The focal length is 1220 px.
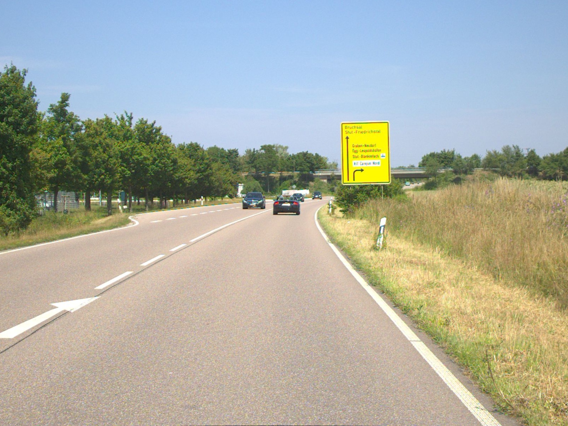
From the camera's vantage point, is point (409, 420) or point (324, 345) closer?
point (409, 420)

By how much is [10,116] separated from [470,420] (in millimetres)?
35681

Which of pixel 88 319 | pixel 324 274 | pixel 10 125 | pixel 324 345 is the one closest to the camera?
pixel 324 345

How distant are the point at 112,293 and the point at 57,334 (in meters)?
5.05

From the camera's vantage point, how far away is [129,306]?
628 inches

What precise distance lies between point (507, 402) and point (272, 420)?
1862 mm

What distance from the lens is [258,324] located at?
551 inches

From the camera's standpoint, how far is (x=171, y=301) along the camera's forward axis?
1672 centimetres

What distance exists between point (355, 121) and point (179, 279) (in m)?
49.1

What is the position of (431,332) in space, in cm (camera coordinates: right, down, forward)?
(161, 129, 1334)

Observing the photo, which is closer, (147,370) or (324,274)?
(147,370)

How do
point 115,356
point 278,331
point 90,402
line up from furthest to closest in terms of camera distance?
point 278,331, point 115,356, point 90,402

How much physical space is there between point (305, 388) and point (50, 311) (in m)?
6.52

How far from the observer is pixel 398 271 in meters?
21.9

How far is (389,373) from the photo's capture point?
10.3 m

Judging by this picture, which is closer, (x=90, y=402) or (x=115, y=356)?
(x=90, y=402)

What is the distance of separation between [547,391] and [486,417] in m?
1.08

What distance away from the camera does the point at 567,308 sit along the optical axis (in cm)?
1659

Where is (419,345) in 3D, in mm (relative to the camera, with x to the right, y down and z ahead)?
(1356, 1309, 12159)

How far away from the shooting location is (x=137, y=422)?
7.96 meters

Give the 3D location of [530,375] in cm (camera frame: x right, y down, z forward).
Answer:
(203, 133, 1007)

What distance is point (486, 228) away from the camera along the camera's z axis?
27046 mm

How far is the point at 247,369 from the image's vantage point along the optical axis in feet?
34.0
